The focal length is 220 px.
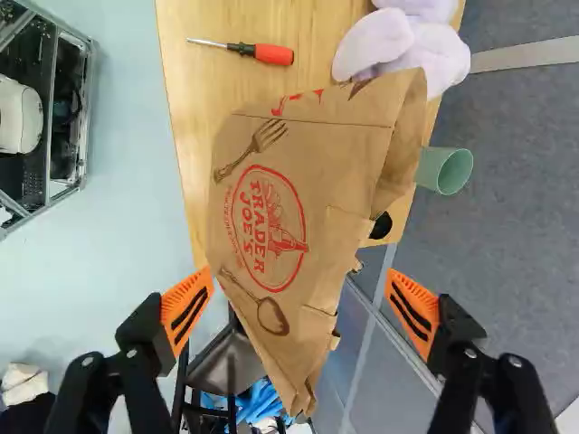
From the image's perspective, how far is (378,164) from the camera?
0.573ft

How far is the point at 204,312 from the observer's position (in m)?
1.44

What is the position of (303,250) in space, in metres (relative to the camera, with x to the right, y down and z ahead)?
(0.006, 0.028, 0.251)

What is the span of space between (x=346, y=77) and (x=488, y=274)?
0.53 m

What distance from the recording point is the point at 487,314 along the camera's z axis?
50.7cm

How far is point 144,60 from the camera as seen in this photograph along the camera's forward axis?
0.82 meters

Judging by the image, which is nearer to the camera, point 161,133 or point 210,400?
point 161,133

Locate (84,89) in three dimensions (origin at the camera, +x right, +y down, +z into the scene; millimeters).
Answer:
(-766, -493, 739)

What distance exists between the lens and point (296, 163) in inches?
9.39

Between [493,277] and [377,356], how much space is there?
2.235 feet

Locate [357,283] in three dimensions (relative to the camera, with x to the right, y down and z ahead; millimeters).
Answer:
(288, 276, 1038)

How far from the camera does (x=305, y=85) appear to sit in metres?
0.41

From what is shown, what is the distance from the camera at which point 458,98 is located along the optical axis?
521 millimetres

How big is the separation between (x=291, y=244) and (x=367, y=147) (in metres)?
0.14

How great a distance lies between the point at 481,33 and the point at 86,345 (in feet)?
7.13

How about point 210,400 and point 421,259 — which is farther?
point 210,400

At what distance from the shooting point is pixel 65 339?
3.860 feet

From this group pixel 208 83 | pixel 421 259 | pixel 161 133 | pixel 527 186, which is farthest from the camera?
pixel 161 133

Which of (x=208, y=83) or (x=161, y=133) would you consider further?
(x=161, y=133)

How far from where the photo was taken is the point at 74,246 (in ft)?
3.31

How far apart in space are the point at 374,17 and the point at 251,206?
33.4 centimetres

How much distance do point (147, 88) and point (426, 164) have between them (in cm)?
106.5

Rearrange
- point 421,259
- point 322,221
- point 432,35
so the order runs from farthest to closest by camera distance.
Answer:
point 421,259
point 432,35
point 322,221
